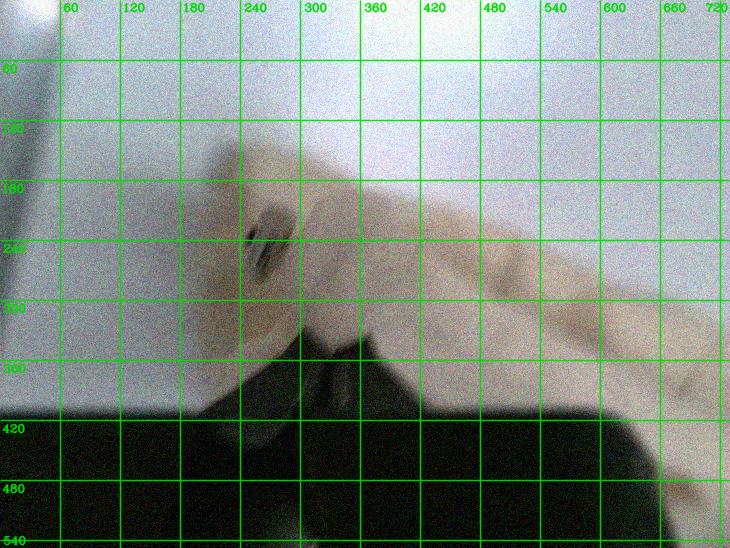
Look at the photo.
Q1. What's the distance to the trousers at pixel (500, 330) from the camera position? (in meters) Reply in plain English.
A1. In camera coordinates, the trousers at pixel (500, 330) have a depth of 0.298m.

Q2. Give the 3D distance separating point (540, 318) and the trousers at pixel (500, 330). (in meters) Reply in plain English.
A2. Measured in 3D, the distance from point (540, 318) to the trousers at pixel (500, 330) is 0.039m.

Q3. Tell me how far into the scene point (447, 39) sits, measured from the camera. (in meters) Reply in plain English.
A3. As far as I can tell, point (447, 39) is 0.273m from the camera.

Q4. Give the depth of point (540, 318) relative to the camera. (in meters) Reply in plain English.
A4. The distance from the camera to point (540, 318) is 0.321m.

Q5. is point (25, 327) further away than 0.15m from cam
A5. Yes

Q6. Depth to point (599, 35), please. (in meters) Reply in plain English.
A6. Point (599, 35) sits 0.287m from the camera.

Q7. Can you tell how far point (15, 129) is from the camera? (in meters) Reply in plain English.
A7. The range from the camera to point (15, 129) is 0.252m.

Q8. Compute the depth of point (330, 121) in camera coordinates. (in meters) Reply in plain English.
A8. The distance between the camera and point (330, 121) comes out to 0.277m.

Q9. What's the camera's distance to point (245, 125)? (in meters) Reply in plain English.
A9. The range from the camera to point (245, 125) is 0.270m.

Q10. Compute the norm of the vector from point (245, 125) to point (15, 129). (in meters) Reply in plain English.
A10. The Euclidean distance from point (245, 125) to point (15, 129) measures 0.112m.

